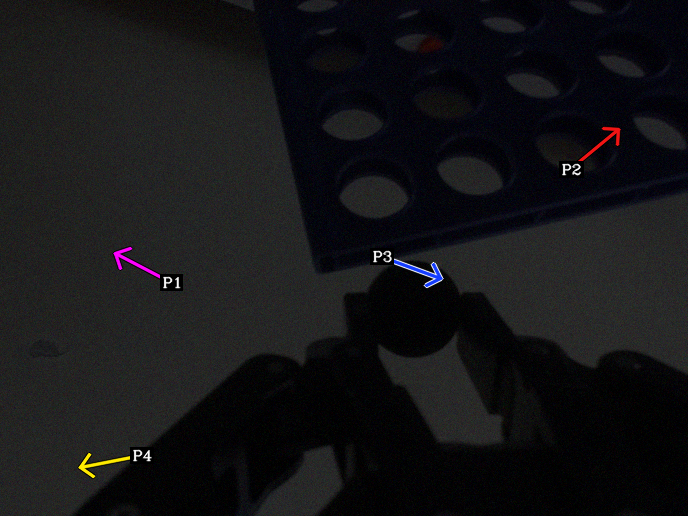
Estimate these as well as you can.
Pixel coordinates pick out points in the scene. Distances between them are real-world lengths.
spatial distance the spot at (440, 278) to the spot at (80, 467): 209 millimeters.
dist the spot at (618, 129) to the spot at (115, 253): 263 millimeters.
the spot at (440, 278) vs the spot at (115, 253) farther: The spot at (115, 253).
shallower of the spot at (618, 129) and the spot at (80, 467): The spot at (618, 129).
